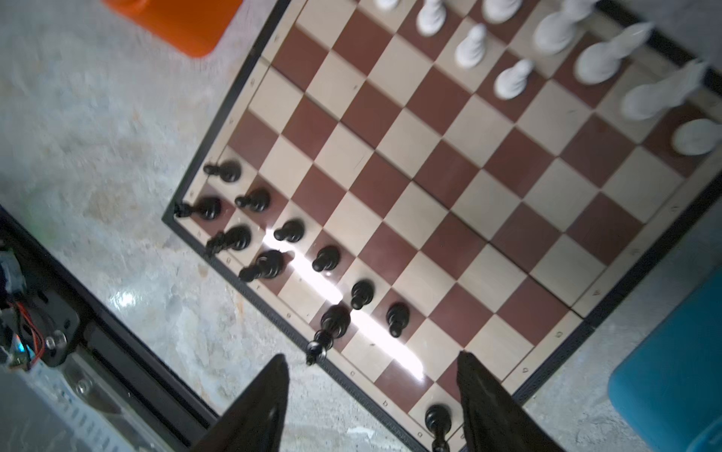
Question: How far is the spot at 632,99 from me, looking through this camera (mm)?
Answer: Around 140mm

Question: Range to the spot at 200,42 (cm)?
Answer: Around 19.1cm

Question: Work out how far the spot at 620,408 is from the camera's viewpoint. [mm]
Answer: Around 163mm

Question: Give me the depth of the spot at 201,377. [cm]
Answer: Around 23.2cm

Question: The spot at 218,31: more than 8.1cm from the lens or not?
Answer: Yes

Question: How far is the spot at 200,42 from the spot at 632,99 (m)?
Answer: Around 0.284m

